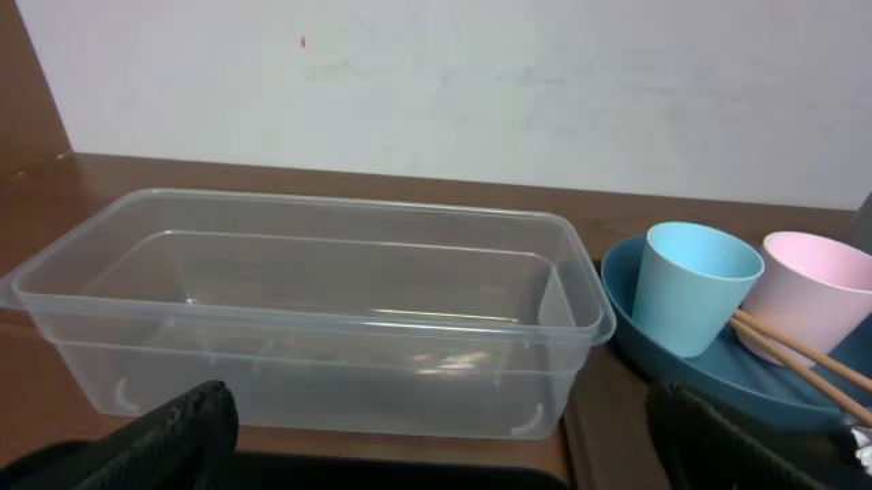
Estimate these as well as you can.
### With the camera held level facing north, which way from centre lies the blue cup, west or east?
East

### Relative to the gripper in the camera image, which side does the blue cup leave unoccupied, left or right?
Left

